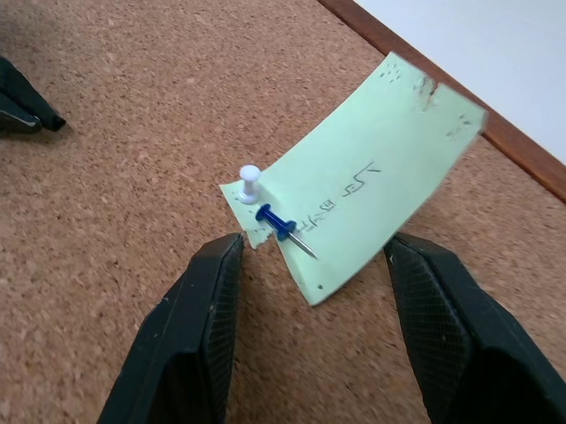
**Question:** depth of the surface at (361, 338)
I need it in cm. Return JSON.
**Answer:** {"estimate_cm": 10.0}

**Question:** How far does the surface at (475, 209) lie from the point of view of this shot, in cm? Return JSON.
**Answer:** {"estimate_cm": 13.3}

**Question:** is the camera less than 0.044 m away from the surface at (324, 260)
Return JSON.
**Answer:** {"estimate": false}

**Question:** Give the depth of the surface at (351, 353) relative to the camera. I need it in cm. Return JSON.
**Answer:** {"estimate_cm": 9.8}

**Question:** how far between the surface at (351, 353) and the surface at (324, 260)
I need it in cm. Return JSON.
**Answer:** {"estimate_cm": 2.8}

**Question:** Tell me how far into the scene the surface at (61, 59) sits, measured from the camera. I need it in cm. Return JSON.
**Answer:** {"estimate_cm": 14.1}

